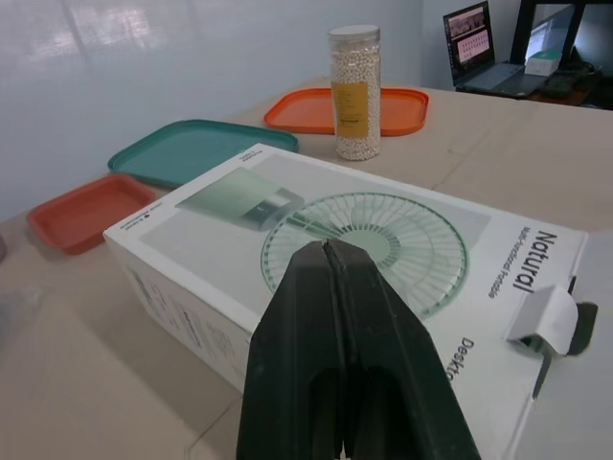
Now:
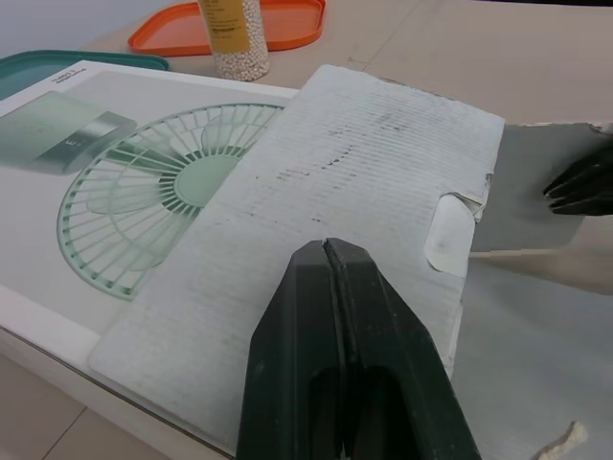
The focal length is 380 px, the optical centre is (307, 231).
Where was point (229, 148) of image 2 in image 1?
[371, 225]
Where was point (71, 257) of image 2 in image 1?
[272, 287]
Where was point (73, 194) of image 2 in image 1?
[268, 246]
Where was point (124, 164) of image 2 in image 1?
[299, 229]
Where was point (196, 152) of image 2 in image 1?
[348, 226]
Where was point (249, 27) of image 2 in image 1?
[370, 120]
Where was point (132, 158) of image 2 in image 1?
[304, 225]
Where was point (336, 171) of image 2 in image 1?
[452, 254]
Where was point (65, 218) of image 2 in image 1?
[265, 262]
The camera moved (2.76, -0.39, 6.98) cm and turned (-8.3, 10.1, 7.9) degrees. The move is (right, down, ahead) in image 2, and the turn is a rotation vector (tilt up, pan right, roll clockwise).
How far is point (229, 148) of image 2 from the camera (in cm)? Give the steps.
In image 1: (371, 225)
Lens distortion: small
With the camera's turn undone = (371, 225) rotated by (8.3, -10.1, -7.9) degrees = (299, 166)
Disparity in x = 299 - 229 = 70 px
Pixels from centre = 299 - 307 = -8 px
Depth = (focal length * move right - pixels from centre * move ahead) / disparity = (380 * 2.76 - (-8) * 6.98) / 70 = (1048.8 - (-55.84)) / 70 = 1104.64 / 70 = 15.8 cm
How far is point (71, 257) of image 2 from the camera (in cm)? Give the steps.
In image 1: (272, 287)
Lens distortion: small
With the camera's turn undone = (272, 287) rotated by (8.3, -10.1, -7.9) degrees = (208, 241)
Disparity in x = 208 - 71 = 137 px
Pixels from centre = 208 - 307 = -99 px
Depth = (focal length * move right - pixels from centre * move ahead) / disparity = (380 * 2.76 - (-99) * 6.98) / 137 = (1048.8 - (-691.02)) / 137 = 1739.82 / 137 = 12.7 cm
